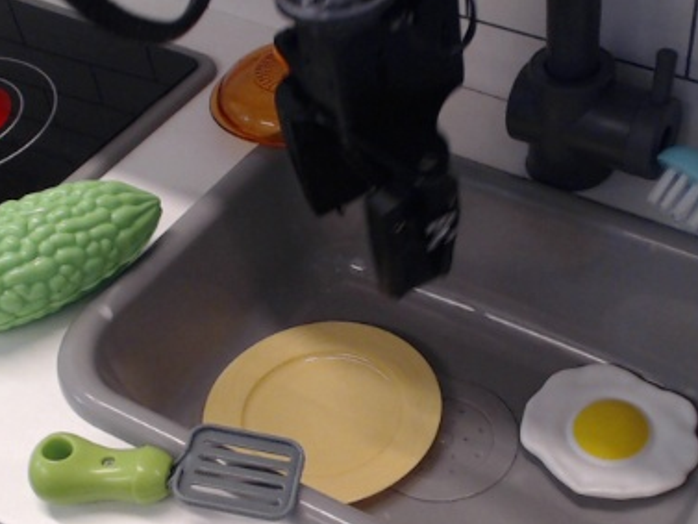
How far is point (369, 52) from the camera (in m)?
0.35
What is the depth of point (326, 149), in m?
0.42
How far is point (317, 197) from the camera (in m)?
0.43
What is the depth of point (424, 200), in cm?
35.7
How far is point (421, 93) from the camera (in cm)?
37.1
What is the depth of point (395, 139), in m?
0.36
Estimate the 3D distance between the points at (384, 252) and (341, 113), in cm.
4.9
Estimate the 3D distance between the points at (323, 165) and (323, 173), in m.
0.003
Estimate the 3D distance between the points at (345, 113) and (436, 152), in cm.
3.3
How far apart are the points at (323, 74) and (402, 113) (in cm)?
2.9
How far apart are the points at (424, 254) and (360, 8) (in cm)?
9.8
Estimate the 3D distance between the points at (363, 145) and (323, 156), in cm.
6.2
